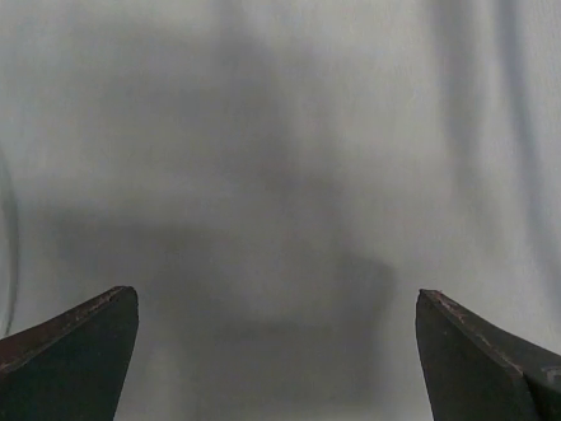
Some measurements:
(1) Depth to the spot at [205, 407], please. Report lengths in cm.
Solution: 18.2
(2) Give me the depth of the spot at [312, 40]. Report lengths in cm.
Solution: 14.5
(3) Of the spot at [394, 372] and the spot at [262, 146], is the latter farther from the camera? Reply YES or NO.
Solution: NO
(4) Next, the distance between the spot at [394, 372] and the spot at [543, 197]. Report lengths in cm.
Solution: 8.2
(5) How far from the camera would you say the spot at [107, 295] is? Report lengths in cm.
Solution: 13.5
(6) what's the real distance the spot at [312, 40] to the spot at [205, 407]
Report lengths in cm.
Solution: 13.3
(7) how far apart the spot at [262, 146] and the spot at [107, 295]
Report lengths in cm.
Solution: 6.2
